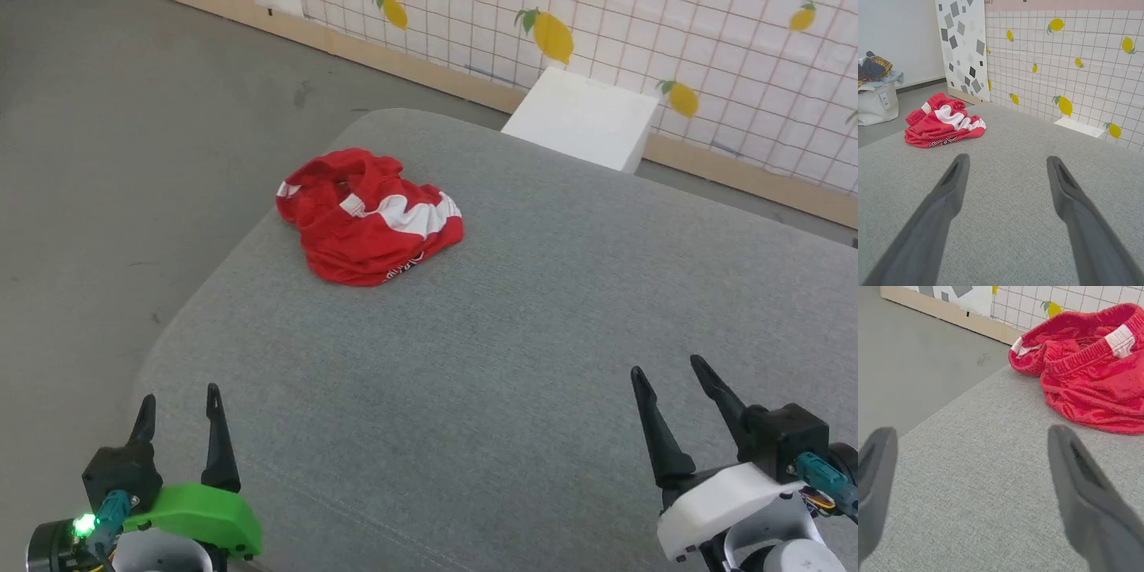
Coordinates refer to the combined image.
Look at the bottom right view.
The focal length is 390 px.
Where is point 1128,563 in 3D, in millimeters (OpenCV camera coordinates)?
(23, 24, 73)

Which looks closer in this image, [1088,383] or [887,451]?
[887,451]

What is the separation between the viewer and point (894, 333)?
1.32 metres

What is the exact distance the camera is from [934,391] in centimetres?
105.4

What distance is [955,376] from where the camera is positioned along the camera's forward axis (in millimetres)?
1129

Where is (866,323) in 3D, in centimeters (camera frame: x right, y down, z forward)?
(-49.8, -39.5, 136.8)

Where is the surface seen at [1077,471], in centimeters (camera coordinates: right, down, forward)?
(1.8, 1.0, 9.6)

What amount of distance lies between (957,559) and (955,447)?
0.11 metres

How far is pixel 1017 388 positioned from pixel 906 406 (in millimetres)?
618

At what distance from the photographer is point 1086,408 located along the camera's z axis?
363mm

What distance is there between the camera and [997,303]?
1.26 meters

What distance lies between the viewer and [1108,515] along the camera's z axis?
0.271 feet

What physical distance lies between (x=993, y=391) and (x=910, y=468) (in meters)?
0.14

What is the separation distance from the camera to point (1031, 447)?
13.31 inches

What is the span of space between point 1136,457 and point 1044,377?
0.12 m

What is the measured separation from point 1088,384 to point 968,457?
0.13 m

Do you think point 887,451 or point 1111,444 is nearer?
point 887,451

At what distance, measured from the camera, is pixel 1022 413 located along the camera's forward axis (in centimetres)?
38.1

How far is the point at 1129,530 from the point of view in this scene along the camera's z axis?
7.9 cm
